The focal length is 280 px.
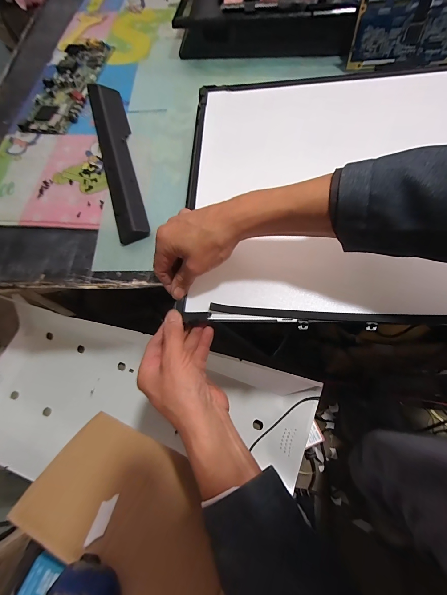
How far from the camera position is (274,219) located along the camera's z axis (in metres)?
0.261

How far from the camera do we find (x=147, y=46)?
62.7 centimetres

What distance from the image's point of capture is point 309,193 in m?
0.246

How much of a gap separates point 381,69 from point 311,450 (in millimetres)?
736

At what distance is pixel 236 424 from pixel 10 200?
0.581 metres

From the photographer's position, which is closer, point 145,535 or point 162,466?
point 145,535

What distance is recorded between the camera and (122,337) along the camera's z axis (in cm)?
62.2

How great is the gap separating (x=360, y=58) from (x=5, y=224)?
68.7cm

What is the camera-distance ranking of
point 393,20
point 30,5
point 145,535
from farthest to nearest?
point 30,5 > point 393,20 > point 145,535

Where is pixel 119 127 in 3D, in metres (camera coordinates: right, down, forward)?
(-0.187, -0.306, 0.500)

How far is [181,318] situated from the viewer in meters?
0.324

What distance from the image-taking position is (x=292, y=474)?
51.2cm

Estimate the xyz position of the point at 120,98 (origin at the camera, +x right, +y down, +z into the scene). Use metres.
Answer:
(-0.206, -0.398, 0.554)

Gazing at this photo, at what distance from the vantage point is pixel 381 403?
520 mm

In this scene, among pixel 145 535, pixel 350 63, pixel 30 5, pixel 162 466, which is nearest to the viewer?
pixel 145 535

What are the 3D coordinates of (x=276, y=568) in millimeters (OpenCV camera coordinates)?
(41, 210, 216)

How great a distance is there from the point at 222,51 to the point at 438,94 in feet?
1.336

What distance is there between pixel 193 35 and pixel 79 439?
0.729m

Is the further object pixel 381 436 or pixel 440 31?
pixel 440 31

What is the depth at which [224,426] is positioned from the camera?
0.271m

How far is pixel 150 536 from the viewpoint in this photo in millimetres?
286

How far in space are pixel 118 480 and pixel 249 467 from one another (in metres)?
0.170

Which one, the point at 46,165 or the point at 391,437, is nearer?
the point at 391,437
